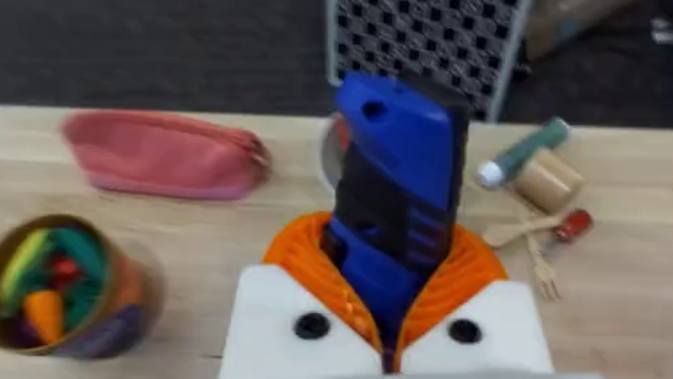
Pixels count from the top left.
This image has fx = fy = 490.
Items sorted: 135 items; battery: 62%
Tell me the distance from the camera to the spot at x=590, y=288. 0.530 meters.
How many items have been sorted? 135 items
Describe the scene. A gripper with orange fingers holds a blue and black object above a light wooden surface. Around it are a zipped pouch, a container of colorful items, and a few small things including wooden cutlery. A patterned panel stands against a dark area at the back.
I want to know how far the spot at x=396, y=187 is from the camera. 0.163 meters.
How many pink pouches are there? There is one pink pouch.
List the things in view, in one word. Assorted
